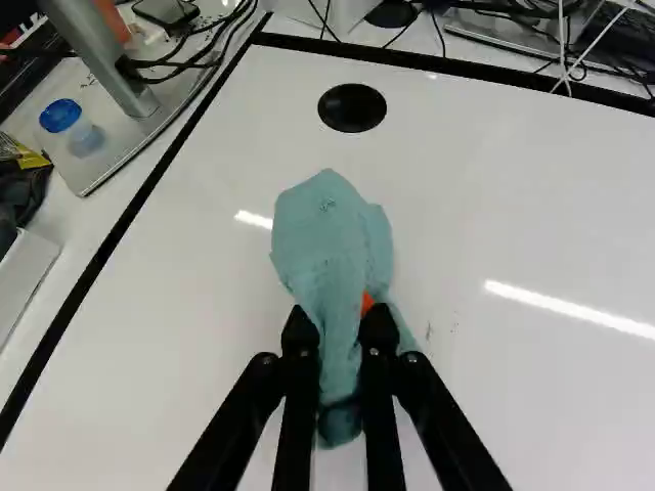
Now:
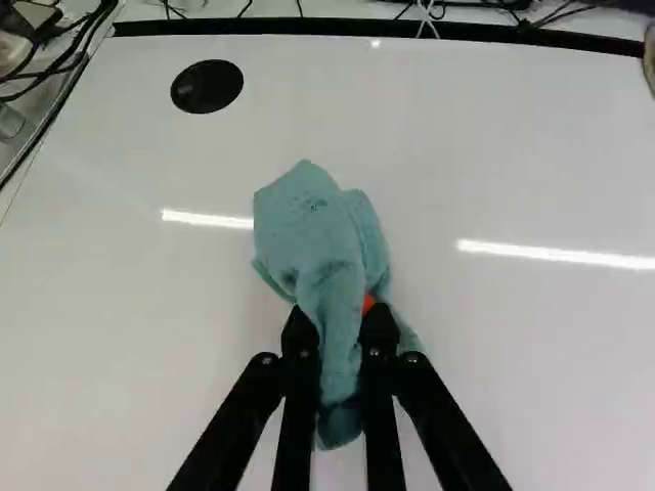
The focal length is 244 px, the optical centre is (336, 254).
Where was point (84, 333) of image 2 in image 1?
[229, 327]
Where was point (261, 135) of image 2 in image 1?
[404, 163]
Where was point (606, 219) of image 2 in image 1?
out of view
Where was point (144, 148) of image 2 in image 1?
[292, 157]
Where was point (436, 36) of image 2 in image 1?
[569, 94]
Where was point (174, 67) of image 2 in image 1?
[320, 84]
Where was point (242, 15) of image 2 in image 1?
[387, 47]
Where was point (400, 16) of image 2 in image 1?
[539, 71]
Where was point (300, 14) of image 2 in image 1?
[442, 54]
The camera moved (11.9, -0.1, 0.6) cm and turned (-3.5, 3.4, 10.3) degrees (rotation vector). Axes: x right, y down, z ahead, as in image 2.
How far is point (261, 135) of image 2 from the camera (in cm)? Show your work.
Same point in image 1: (404, 163)
Lens distortion: small
Without the rotation = (404, 163) rotated by (3.5, -3.4, -10.3) degrees = (371, 137)
Disparity in x = 371 - 261 = 110 px
Pixels from centre = 371 - 336 = 35 px
Depth = (focal length * move right - pixels from centre * move ahead) / disparity = (244 * 11.9 - 35 * 0.6) / 110 = (2903.6 - 21) / 110 = 2882.6 / 110 = 26.2 cm
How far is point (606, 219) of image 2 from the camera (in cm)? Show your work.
Same point in image 1: out of view, so can't triangulate
Depth by eye ≈ 21.7 cm
